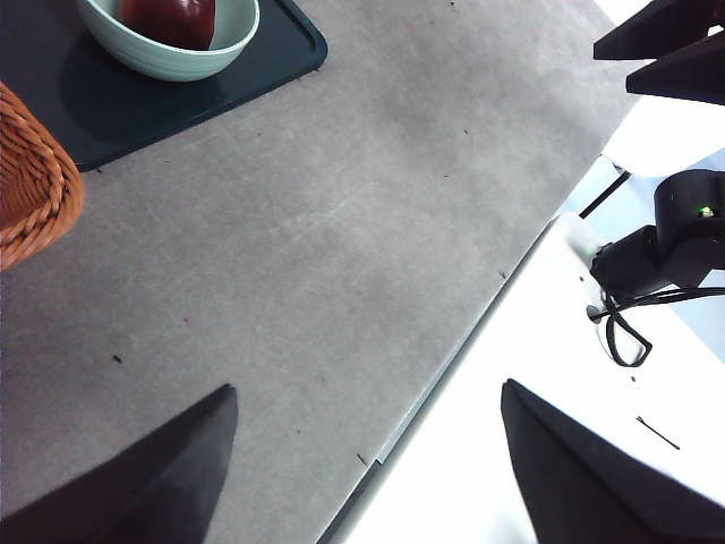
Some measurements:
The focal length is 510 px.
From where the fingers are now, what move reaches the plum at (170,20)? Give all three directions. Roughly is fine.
left 13 cm / up 11 cm / forward 27 cm
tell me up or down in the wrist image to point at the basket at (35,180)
up
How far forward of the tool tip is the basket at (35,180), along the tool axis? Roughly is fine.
15 cm
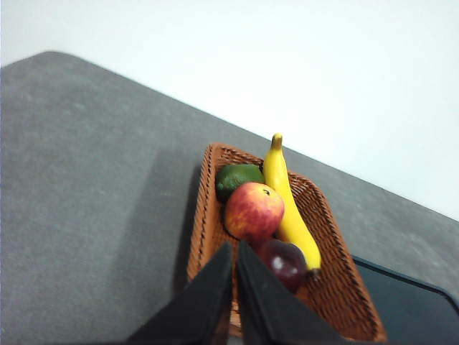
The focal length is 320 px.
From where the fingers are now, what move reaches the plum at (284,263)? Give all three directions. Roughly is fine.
right 5 cm / down 12 cm / forward 16 cm
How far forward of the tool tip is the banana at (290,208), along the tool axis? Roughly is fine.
28 cm
